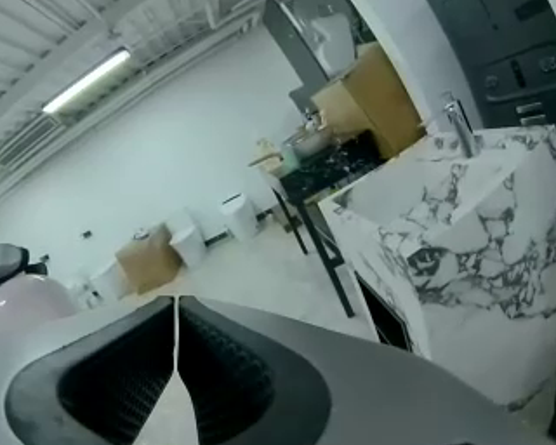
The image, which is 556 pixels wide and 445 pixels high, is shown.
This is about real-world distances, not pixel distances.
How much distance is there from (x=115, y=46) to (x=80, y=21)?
25.35 inches

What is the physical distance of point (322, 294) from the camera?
182.2 centimetres

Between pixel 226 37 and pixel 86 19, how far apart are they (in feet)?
7.00

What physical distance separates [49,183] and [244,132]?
3328 mm

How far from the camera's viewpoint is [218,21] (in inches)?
106.82

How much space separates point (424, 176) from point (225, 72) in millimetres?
3502

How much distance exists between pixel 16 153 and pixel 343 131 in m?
4.32

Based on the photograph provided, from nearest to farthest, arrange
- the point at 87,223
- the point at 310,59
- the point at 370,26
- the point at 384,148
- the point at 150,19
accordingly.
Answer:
the point at 370,26, the point at 384,148, the point at 310,59, the point at 150,19, the point at 87,223

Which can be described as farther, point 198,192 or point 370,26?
point 198,192

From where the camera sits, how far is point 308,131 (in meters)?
1.40

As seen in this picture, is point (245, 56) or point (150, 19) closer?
point (150, 19)

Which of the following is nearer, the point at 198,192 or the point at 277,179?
the point at 277,179

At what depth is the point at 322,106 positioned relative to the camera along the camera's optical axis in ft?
4.96

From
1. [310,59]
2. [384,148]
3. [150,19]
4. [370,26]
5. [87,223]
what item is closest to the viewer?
[370,26]

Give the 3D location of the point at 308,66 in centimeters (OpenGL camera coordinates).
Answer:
(31.3, 122.7, -197.2)

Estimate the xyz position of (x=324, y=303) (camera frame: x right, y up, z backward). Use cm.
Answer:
(29.6, -50.2, -173.5)

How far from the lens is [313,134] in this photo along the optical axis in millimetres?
1310

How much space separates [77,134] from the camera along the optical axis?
293.4 cm

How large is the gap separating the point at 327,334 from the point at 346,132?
1473 mm

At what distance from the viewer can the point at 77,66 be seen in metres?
2.05

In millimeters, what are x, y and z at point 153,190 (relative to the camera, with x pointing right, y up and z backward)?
(-1806, 438, -3566)

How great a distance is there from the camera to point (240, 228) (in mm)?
3476

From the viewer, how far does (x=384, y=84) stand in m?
1.16
